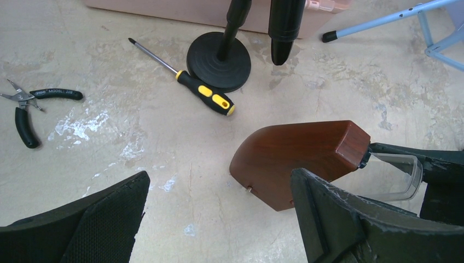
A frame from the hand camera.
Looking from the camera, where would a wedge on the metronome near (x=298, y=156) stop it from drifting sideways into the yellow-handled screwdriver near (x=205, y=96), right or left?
left
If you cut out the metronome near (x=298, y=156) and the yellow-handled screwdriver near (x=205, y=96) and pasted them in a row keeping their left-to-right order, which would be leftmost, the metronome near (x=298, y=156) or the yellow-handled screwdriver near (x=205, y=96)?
the yellow-handled screwdriver
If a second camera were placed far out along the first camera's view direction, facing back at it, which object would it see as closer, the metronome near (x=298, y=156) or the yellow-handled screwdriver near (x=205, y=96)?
the yellow-handled screwdriver
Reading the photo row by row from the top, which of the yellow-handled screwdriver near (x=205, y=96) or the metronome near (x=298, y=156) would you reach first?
the yellow-handled screwdriver
